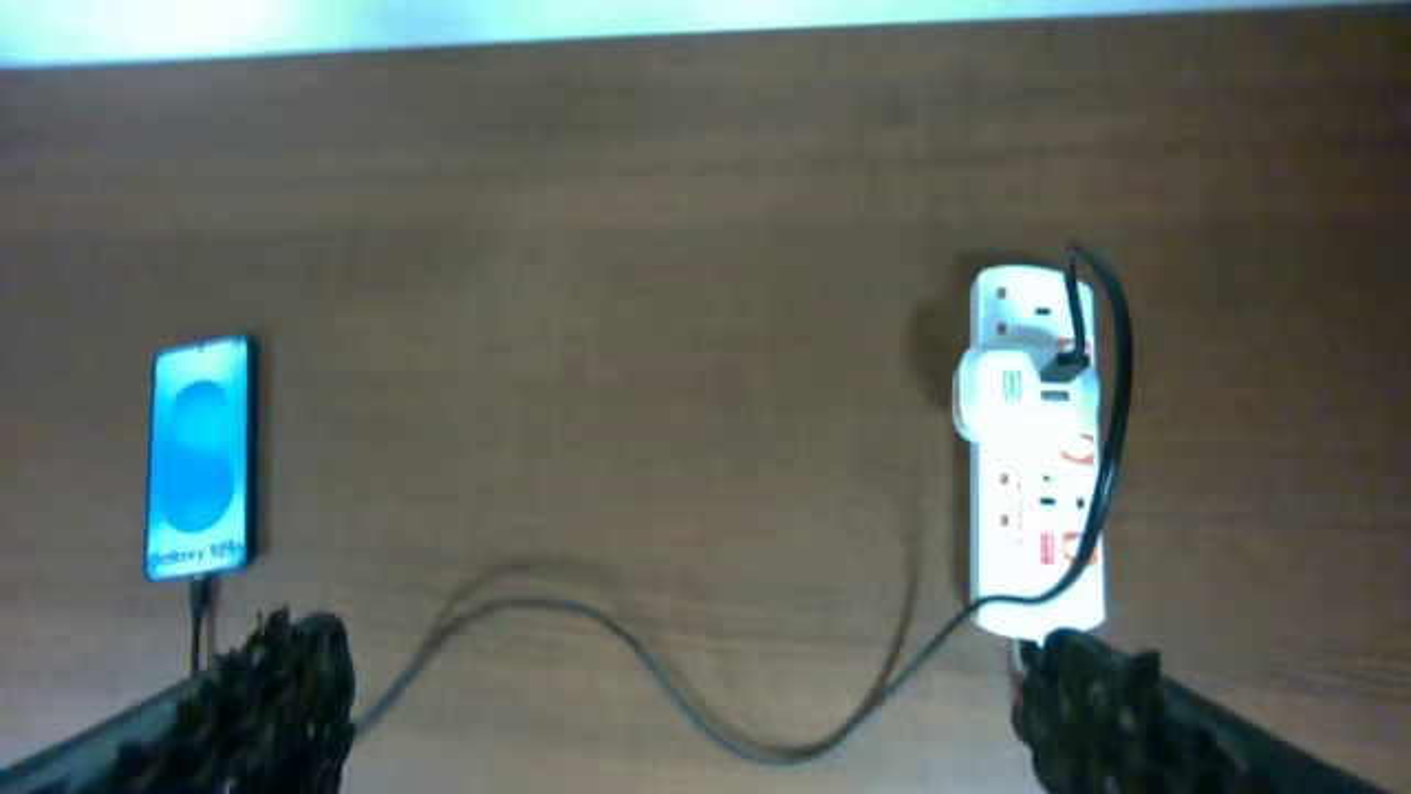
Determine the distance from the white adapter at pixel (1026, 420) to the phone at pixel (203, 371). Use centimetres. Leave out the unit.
52.8
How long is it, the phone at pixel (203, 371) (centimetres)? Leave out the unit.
15.9
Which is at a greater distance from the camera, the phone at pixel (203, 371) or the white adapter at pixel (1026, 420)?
phone
